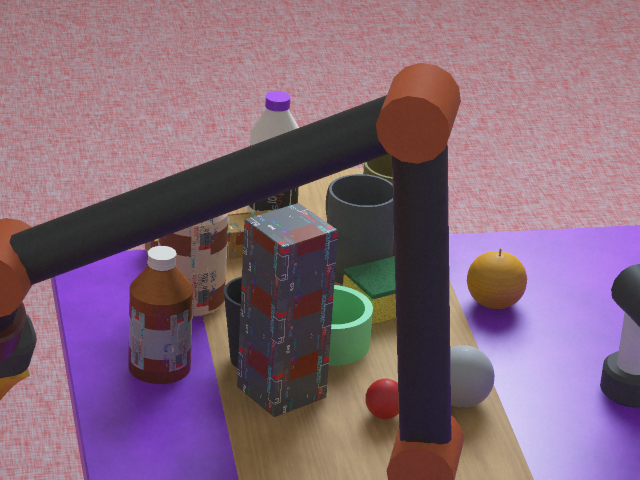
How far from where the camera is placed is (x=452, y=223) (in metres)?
4.028

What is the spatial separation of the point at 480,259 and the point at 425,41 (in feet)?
7.888

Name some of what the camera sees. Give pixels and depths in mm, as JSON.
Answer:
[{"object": "box", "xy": [286, 308], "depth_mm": 2144}, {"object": "mug", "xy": [360, 220], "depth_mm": 2402}]

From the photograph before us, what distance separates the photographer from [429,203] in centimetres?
177.1

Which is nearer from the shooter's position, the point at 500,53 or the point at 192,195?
the point at 192,195

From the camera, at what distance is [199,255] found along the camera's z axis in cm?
232.2

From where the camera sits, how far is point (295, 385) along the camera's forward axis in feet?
7.230

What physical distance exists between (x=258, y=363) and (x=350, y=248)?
271 mm

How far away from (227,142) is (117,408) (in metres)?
2.099

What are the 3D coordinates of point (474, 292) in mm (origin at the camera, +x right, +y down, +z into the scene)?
(178, 60, 2401)

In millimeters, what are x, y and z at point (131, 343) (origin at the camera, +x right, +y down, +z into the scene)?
(-203, 111, 2244)

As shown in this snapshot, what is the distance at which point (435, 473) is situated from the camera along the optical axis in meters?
1.888

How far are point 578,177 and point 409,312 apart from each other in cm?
244.6

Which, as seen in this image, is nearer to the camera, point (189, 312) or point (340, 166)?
point (340, 166)

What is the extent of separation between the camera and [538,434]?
2.207 m

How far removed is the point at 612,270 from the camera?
2515 millimetres

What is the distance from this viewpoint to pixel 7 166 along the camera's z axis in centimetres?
412.6

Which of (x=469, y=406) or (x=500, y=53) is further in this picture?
(x=500, y=53)
